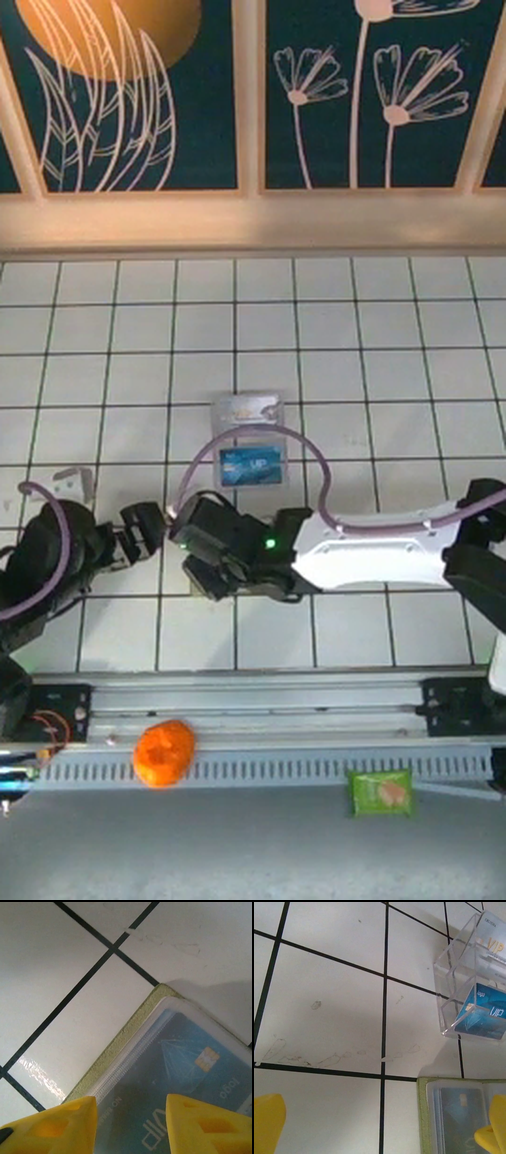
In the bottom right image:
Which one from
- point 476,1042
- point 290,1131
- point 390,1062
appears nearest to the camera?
point 290,1131

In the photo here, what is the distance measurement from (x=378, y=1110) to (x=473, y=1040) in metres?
0.150

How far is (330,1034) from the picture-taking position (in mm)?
166

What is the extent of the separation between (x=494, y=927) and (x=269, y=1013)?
0.766ft

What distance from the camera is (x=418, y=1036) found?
0.686 ft

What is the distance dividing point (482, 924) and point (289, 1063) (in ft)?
0.735

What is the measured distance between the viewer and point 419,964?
241mm

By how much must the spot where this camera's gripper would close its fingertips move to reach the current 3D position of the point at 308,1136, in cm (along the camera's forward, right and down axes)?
(4.4, -5.1, 3.8)

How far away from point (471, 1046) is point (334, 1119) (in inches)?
6.92

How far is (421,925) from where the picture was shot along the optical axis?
0.868ft

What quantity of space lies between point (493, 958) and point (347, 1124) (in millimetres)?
234

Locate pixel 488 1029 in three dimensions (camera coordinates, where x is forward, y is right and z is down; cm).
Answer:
(23.3, 12.3, 0.1)

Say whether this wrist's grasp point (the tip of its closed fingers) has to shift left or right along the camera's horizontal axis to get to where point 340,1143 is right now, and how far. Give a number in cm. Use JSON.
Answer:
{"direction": "left", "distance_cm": 3.1}

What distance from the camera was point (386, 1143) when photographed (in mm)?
162

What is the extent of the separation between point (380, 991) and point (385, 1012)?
21mm

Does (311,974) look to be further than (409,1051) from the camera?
No

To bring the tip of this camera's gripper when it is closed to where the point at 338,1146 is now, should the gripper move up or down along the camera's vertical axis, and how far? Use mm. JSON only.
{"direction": "down", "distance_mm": 48}

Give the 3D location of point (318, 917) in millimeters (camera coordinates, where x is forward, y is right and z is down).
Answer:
(192, -57, -102)

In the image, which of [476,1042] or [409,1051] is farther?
[476,1042]

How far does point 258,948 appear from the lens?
6.22 inches

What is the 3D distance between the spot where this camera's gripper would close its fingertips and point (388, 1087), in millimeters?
85

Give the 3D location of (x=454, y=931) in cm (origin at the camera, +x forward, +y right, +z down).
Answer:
(30.1, 11.0, -14.1)

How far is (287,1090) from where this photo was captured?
140 mm

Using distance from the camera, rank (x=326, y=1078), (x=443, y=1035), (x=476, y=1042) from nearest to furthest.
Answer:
(x=326, y=1078) < (x=443, y=1035) < (x=476, y=1042)

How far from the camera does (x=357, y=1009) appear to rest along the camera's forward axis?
0.605ft

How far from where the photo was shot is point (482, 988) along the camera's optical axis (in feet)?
0.701

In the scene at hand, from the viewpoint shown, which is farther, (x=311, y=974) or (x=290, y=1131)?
(x=311, y=974)
